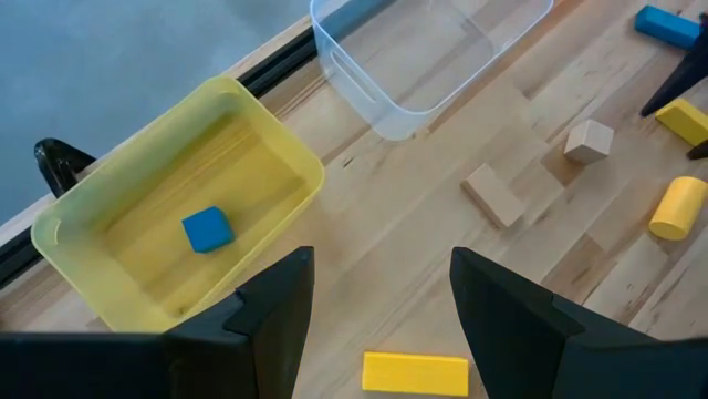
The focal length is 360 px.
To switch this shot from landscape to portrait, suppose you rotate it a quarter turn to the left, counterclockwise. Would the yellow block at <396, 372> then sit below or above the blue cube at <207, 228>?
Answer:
above
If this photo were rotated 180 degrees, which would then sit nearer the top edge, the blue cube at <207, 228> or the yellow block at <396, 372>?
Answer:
the yellow block
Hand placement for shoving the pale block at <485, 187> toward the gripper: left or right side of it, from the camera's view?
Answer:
right
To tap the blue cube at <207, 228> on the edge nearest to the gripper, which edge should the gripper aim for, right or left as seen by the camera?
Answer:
right
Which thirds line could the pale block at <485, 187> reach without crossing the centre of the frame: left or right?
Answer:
right
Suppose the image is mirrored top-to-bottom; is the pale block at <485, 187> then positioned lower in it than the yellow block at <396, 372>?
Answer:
yes
